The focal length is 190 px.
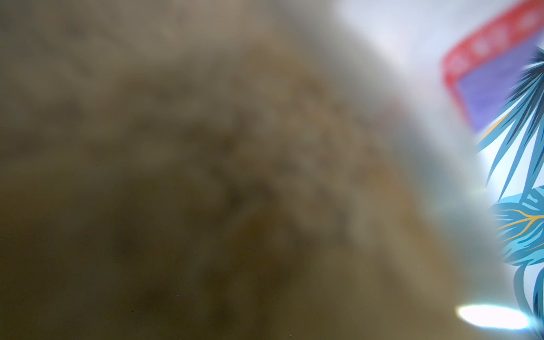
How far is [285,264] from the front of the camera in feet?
0.20

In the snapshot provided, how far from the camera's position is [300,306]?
59 millimetres

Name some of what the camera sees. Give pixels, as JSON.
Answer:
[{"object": "blurred pouch", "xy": [236, 176]}]

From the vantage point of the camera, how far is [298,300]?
0.194 feet
